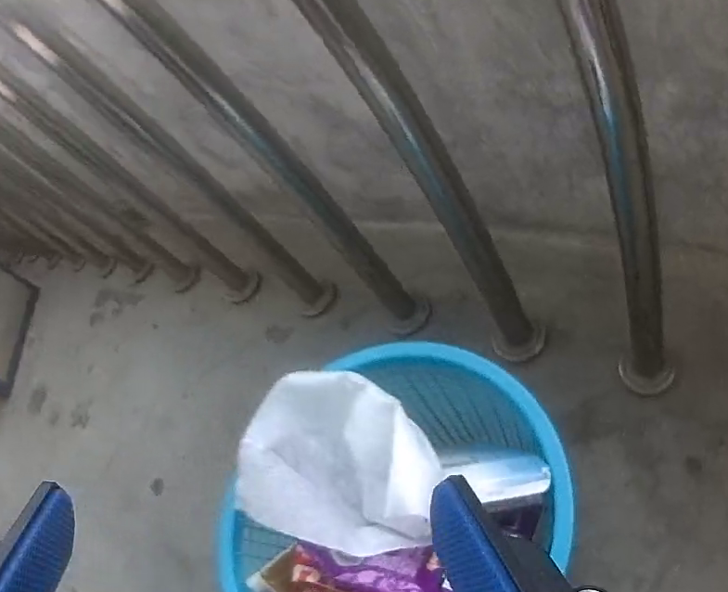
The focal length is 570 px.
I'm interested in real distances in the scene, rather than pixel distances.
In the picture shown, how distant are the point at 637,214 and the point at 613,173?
4.0 cm

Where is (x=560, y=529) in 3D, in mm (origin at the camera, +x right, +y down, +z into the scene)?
(112, 123, 282)

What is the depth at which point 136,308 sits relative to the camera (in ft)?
3.116

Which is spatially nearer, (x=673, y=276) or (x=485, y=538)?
(x=485, y=538)

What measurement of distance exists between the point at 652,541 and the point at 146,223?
0.815m

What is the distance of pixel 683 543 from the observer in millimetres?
383

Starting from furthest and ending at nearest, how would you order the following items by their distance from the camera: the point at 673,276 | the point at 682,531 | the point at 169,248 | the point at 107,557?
the point at 169,248, the point at 107,557, the point at 673,276, the point at 682,531

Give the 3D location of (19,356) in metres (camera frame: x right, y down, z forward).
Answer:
(-0.754, 0.127, 1.094)

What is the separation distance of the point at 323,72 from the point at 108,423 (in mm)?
629

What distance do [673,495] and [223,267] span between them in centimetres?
62.8

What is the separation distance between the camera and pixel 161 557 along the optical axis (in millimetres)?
628

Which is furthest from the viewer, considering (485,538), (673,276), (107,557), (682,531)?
(107,557)

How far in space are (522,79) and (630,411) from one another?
297mm

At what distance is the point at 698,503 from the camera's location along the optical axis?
39.4cm

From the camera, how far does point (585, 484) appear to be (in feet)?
1.488

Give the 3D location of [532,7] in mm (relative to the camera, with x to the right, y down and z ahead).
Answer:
(134, -212, 375)

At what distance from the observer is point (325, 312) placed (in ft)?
2.371

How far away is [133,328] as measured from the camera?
3.039 feet

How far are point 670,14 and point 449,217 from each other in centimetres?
23.8

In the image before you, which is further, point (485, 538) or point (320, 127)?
point (320, 127)

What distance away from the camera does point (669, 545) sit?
0.389 m

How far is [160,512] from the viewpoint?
669mm

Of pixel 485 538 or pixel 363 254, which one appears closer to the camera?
pixel 485 538
